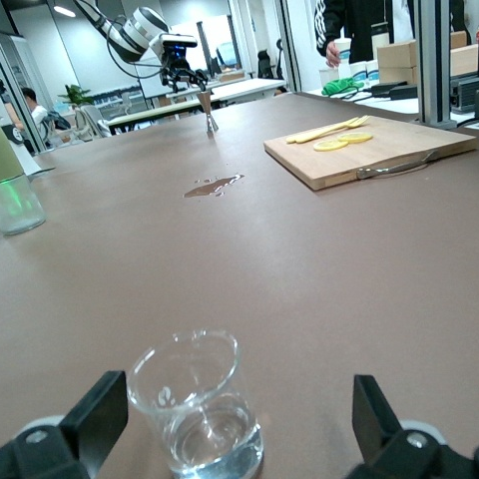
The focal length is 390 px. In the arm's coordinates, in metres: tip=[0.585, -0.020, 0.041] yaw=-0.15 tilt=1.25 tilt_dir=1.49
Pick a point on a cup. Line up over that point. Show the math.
Cup: pixel (185, 384)
Going straight down, the gripper lands at: (263, 440)
Error right in the image ≈ -0.047 m
Error up in the image ≈ 0.044 m
Image right, in the arm's axes = (cos(yaw), sin(yaw)) = (cos(-0.15), sin(-0.15)) = (0.989, -0.149)
Image up, in the arm's axes = (-sin(yaw), cos(yaw)) = (0.149, 0.989)
Move = error right · image right + error up · image up = -0.047 · (0.989, -0.149) + 0.044 · (0.149, 0.989) = (-0.040, 0.051) m
Target = tip + move = (0.585, -0.020) + (-0.040, 0.051) = (0.545, 0.031) m
Distance to move = √((-0.040)² + 0.051²) = 0.065 m
Already lined up (within 0.02 m)? 0.065 ≥ 0.02, so no
